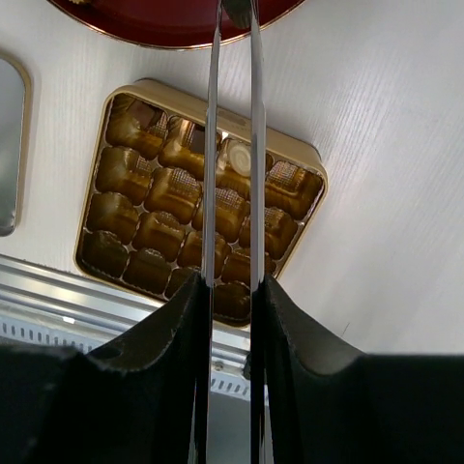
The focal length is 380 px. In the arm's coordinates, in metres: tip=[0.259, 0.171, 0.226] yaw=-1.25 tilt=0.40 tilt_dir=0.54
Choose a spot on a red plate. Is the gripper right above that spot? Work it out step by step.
Red plate: pixel (151, 23)
Spot straight below the gripper: (257, 141)
Offset right in the picture ≈ -0.085 m
Offset up in the picture ≈ 0.092 m
Picture right, in the arm's axes = (cos(yaw), sin(yaw)) = (cos(-1.25), sin(-1.25)) = (0.315, -0.949)
Picture up, in the arm's axes = (-sin(yaw), cos(yaw)) = (0.949, 0.315)
Move = offset right * picture right + offset up * picture up = -0.085 * (0.315, -0.949) + 0.092 * (0.949, 0.315) = (0.061, 0.110) m
Target = tip + move = (0.259, 0.171) + (0.061, 0.110) = (0.320, 0.281) m
Length of the move = sqrt(0.061^2 + 0.110^2) = 0.126 m
Lined up (within 0.02 m)? 0.126 >= 0.02, so no
